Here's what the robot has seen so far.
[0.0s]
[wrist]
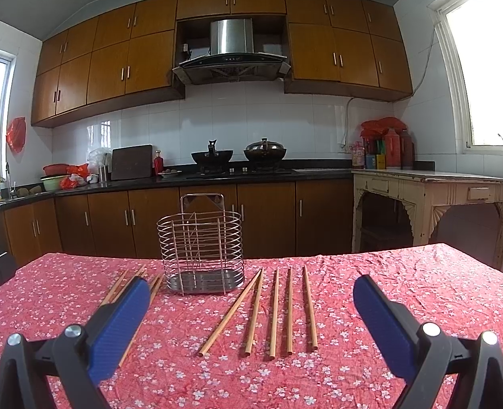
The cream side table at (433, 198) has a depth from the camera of seventy-seven centimetres.
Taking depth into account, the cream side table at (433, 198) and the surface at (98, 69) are two hundred forty-two centimetres apart.
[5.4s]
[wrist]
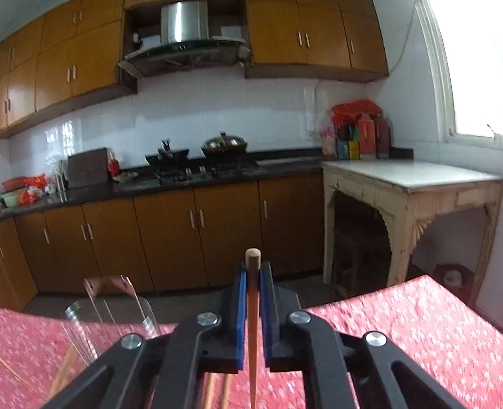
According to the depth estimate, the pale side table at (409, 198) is sixty-seven centimetres from the camera.
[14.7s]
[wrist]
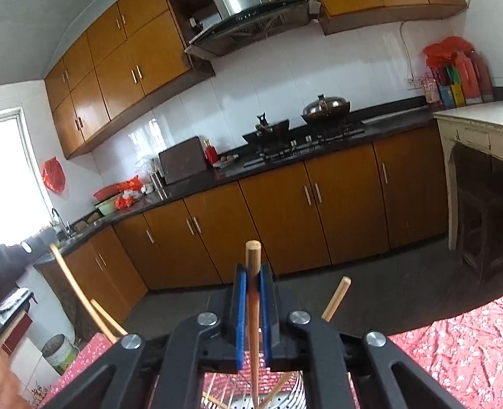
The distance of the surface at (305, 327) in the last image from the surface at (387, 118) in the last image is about one hundred sixty-two centimetres.
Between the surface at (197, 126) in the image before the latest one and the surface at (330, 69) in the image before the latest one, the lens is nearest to the surface at (330, 69) in the image before the latest one.
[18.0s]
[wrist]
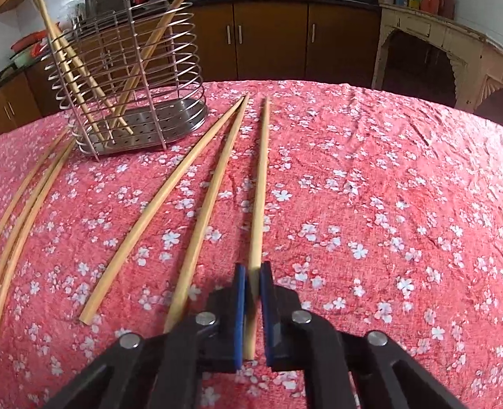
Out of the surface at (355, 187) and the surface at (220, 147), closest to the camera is the surface at (355, 187).
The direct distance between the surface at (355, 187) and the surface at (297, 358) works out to fourteen centimetres.
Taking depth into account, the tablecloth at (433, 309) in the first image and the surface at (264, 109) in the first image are two hundred centimetres apart.
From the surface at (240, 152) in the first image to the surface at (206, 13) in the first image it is one hundred twenty-five centimetres.
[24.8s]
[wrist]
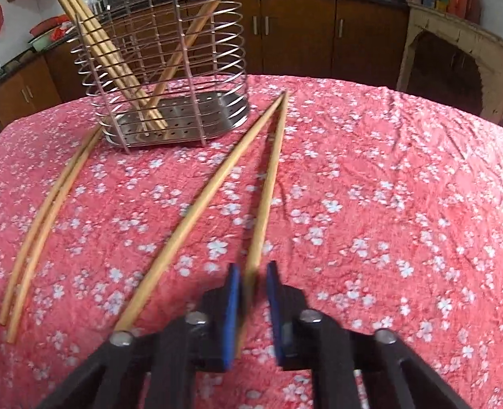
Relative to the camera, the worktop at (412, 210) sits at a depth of fifteen centimetres.
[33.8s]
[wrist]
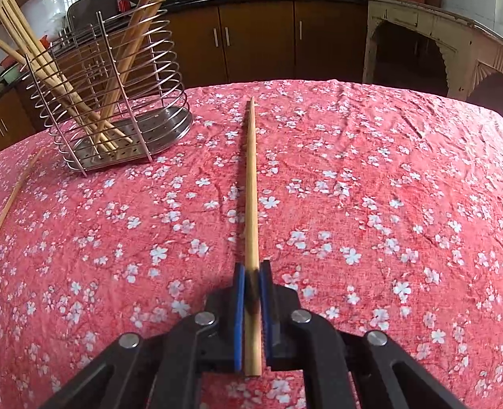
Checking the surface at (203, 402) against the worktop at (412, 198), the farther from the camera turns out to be the worktop at (412, 198).
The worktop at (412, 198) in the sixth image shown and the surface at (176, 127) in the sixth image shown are twenty centimetres apart.
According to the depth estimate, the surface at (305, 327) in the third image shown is seven centimetres from the camera.
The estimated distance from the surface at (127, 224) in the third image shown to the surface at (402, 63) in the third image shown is two hundred thirty-five centimetres.
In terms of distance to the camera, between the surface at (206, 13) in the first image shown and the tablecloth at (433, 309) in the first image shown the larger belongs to the surface at (206, 13) in the first image shown.
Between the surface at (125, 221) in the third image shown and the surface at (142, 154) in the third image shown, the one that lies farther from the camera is the surface at (142, 154) in the third image shown.
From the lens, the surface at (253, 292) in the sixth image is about twelve centimetres away.
